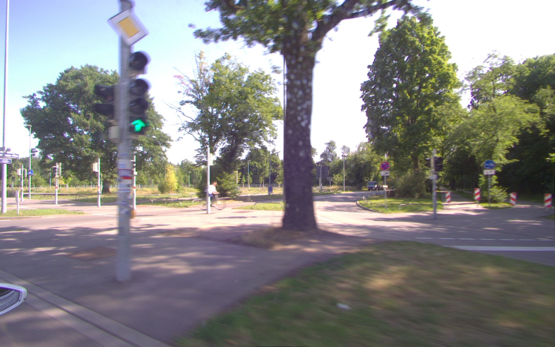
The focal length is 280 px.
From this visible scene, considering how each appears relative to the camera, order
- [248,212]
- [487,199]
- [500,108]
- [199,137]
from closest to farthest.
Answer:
1. [248,212]
2. [500,108]
3. [487,199]
4. [199,137]

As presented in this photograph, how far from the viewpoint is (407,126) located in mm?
36763

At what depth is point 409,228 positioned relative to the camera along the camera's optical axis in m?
11.0

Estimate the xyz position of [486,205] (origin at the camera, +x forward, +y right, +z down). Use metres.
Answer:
(20.83, 15.35, 1.90)

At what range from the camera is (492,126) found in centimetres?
2180

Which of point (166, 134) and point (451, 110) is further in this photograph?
point (166, 134)

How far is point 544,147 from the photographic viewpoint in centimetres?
2850

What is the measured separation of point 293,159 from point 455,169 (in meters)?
59.9

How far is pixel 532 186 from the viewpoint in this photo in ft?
119

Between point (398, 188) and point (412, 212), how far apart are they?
1424cm

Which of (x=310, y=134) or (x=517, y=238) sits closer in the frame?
(x=310, y=134)

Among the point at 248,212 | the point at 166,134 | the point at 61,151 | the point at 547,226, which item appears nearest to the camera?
the point at 547,226

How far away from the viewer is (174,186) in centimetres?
4744

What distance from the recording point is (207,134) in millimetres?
28182

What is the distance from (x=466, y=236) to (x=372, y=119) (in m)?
27.6

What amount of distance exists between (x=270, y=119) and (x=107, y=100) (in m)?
21.5

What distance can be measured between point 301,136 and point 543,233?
958 centimetres

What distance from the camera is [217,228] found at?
31.5 feet

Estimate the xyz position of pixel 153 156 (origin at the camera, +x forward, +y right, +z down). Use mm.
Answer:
(45172, -19747, -3428)

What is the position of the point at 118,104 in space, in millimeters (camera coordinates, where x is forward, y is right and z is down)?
(4480, -2523, -1131)

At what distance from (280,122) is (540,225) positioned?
78.6 feet

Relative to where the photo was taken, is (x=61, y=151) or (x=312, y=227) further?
(x=61, y=151)

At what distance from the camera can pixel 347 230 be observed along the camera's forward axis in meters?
9.46
